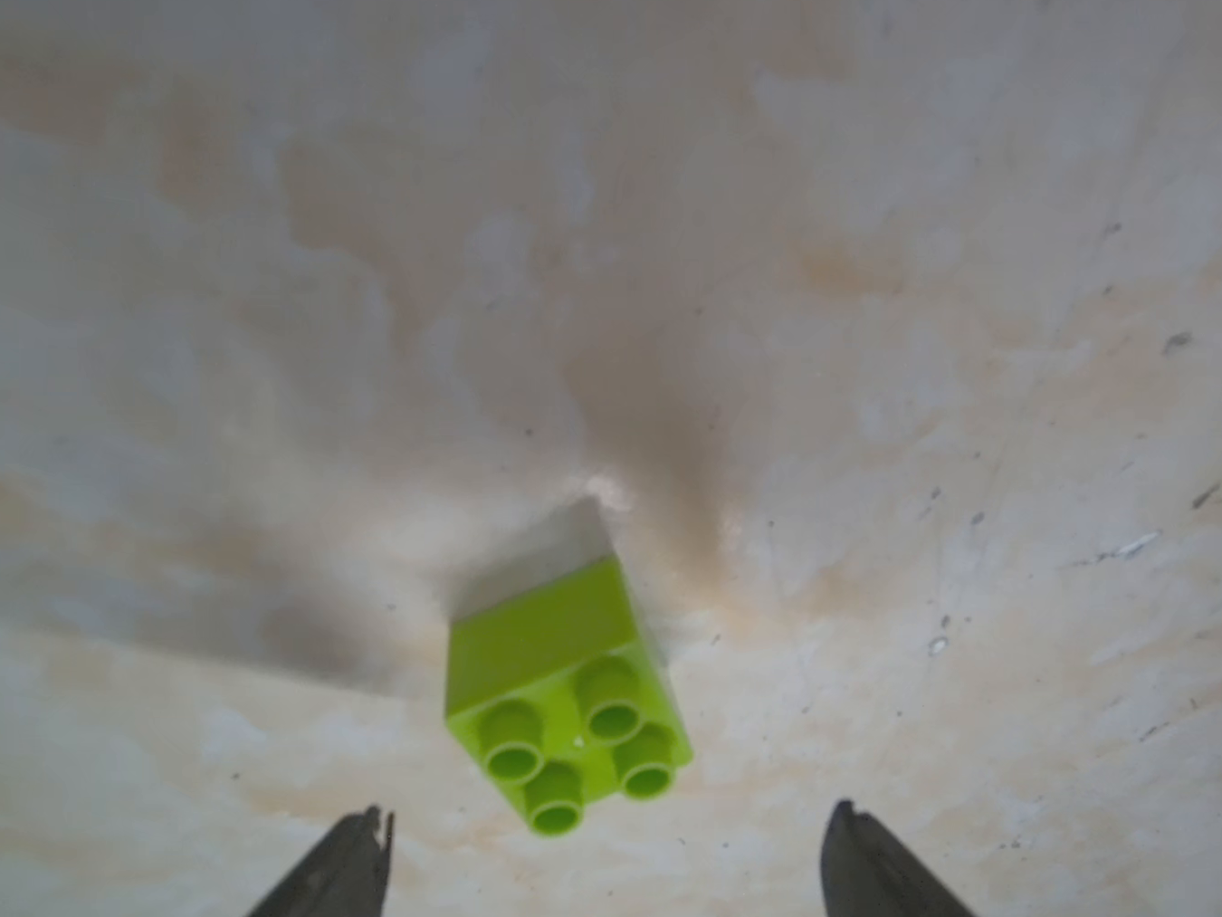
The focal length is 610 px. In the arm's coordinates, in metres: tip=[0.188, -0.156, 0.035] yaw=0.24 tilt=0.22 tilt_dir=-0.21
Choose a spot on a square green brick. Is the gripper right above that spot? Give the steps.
Square green brick: pixel (565, 713)
Spot straight below the gripper: (583, 802)
Error right in the picture ≈ -0.002 m
Error up in the picture ≈ 0.017 m
Picture right, in the arm's axes = (cos(yaw), sin(yaw)) = (cos(0.24), sin(0.24)) = (0.971, 0.238)
Picture up, in the arm's axes = (-sin(yaw), cos(yaw)) = (-0.238, 0.971)
Move = error right × picture right + error up × picture up = -0.002 × (0.971, 0.238) + 0.017 × (-0.238, 0.971) = (-0.006, 0.016) m
Target = tip + move = (0.188, -0.156) + (-0.006, 0.016) = (0.182, -0.140) m
Length of the move = √((-0.006)² + 0.016²) = 0.017 m
Lined up (within 0.02 m)? 0.017 < 0.02, so yes
